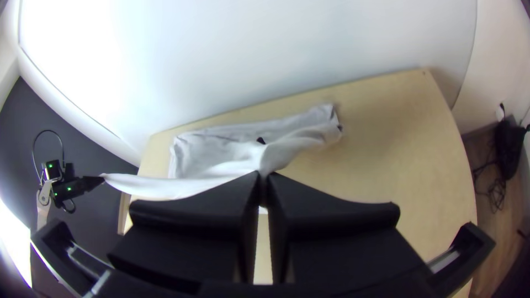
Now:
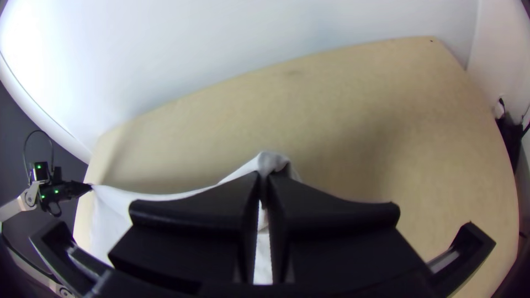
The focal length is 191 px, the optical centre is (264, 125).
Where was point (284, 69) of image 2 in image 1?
[322, 91]
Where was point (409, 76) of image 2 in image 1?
[402, 100]
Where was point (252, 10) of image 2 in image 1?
[301, 51]
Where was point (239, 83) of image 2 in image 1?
[292, 99]
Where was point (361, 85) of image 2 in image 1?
[370, 106]
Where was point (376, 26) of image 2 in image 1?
[385, 58]
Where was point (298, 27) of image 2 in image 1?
[332, 62]
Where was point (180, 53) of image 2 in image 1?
[246, 75]
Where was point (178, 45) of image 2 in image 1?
[245, 70]
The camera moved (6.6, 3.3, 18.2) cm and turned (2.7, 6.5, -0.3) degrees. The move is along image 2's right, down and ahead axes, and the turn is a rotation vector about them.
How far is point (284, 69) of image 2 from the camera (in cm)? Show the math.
In image 1: (322, 91)
Lens distortion: small
With the camera's turn undone = (322, 91) rotated by (-2.7, -6.5, 0.3) degrees = (299, 101)
Parallax in y = 101 − 69 = 32 px
Pixels from centre = 101 − 125 = -24 px
Depth = (focal length × move down − pixels from centre × move ahead) ÷ parallax = (191 × 3.3 − (-24) × 18.2) ÷ 32 = (630.3 − (-436.8)) ÷ 32 = 1067.1 ÷ 32 = 33.3 cm
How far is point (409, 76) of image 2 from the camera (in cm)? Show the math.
In image 1: (402, 100)
Lens distortion: too large to triangulate
Depth ≈ 21.5 cm
